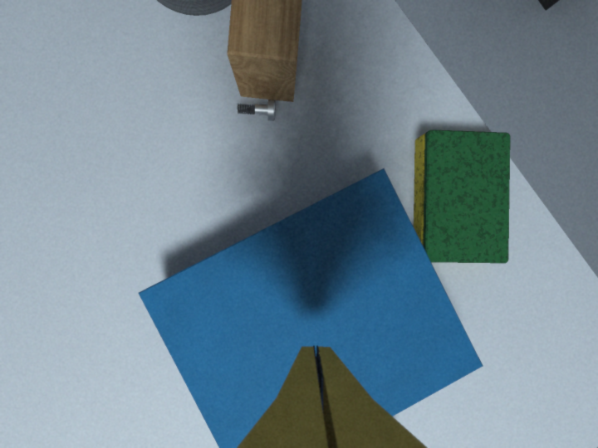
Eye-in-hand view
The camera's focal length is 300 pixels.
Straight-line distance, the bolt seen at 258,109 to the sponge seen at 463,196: 17 centimeters.
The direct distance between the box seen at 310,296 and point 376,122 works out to 15 centimeters.
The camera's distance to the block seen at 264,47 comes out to 18 centimeters.
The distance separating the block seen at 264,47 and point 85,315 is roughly 23 centimeters.
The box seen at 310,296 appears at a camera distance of 20 centimeters.
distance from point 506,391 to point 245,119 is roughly 31 centimeters
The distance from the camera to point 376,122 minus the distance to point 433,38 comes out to -82 centimeters.
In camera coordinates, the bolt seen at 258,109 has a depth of 23 centimeters.
